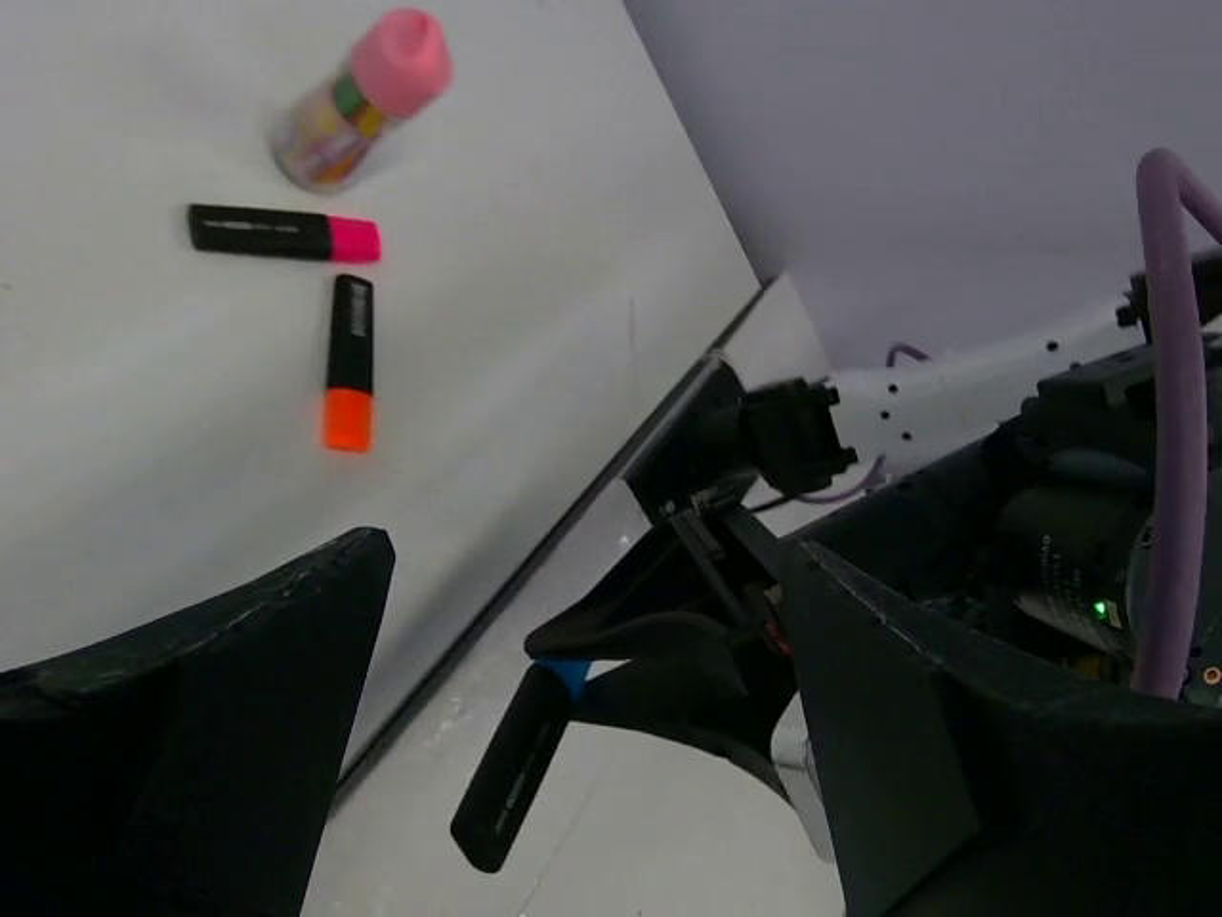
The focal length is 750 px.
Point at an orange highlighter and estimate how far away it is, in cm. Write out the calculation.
Position in the image: (350, 354)
Edges: (346, 449), (358, 277)
Apparent size = √((358 - 346)² + (449 - 277)²) = 172 px
True size ≈ 10.4 cm
Distance = focal length · true size / apparent size = 750 · 10.4 / 172 = 45.3 cm
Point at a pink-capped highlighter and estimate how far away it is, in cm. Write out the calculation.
Position in the image: (239, 230)
Edges: (190, 226), (378, 242)
Apparent size = √((378 - 190)² + (242 - 226)²) = 189 px
True size ≈ 10.3 cm
Distance = focal length · true size / apparent size = 750 · 10.3 / 189 = 40.9 cm
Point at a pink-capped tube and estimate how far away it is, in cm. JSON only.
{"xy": [396, 67], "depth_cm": 35.5}
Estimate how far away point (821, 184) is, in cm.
76.5
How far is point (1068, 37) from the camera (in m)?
0.602
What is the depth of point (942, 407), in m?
0.509
